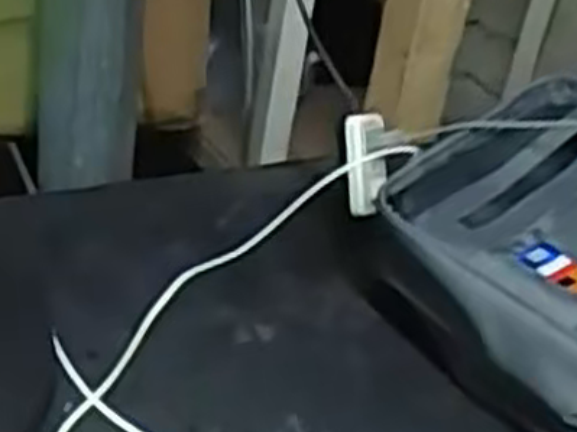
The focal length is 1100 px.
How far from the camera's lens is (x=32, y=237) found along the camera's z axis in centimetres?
83.7

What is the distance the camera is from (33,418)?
679 millimetres

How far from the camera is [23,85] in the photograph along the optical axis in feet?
4.158

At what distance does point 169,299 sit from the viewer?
0.803 m

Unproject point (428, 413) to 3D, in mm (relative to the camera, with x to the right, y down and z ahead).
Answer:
(94, 135, 762)

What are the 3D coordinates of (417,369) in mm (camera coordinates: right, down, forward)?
(90, 110, 799)

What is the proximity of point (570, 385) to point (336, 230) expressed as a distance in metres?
0.254

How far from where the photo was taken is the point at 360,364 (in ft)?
2.630

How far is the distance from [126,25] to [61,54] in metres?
0.086

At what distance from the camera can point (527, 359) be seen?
710mm

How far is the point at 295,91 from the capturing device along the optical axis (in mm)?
1635

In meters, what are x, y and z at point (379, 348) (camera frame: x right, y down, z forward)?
(0.065, 0.098, 0.817)

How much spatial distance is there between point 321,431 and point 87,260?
231 mm

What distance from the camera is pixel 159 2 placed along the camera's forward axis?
1.365m

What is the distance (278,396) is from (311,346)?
0.076 meters

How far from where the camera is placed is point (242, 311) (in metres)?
0.836
